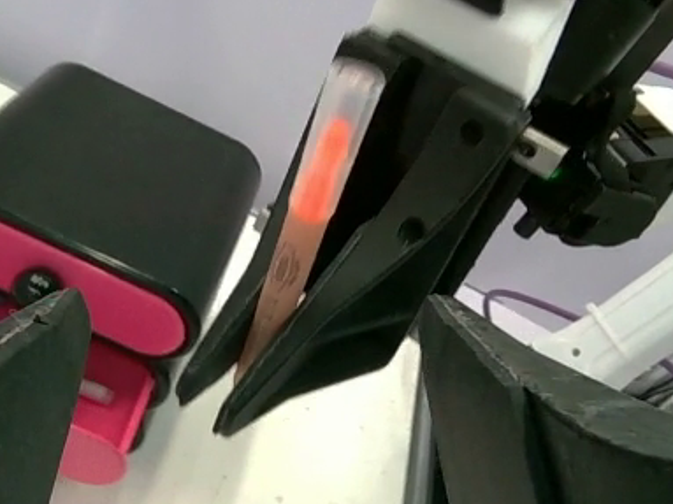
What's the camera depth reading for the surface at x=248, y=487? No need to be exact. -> Approximately 55cm.
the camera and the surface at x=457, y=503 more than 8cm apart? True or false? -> True.
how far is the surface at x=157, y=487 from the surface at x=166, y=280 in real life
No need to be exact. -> Approximately 19cm.
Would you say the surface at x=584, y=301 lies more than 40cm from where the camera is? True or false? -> True.
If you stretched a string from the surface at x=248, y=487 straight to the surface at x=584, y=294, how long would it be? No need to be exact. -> Approximately 53cm.
